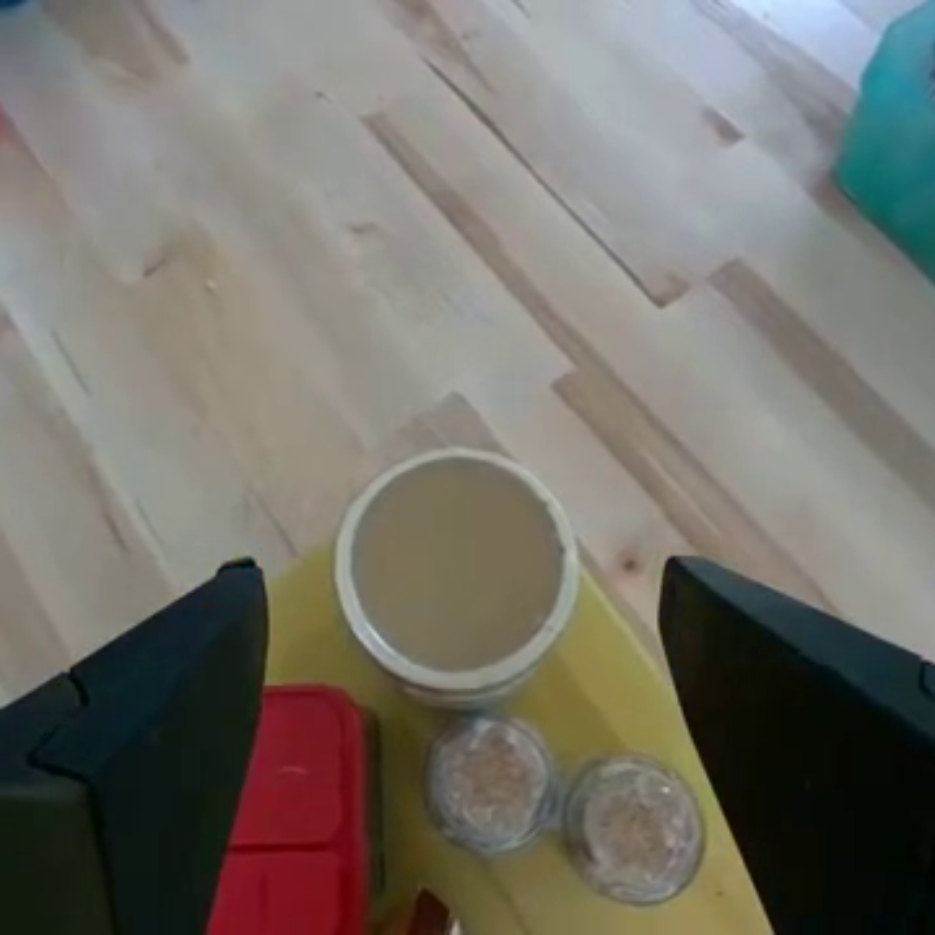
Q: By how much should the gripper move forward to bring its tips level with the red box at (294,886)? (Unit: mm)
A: about 60 millimetres
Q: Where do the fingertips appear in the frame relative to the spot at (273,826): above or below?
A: above
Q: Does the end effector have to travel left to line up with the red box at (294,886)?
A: yep
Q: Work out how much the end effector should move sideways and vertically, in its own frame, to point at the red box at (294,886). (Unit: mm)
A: left 37 millimetres, down 113 millimetres
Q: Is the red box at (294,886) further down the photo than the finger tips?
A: yep
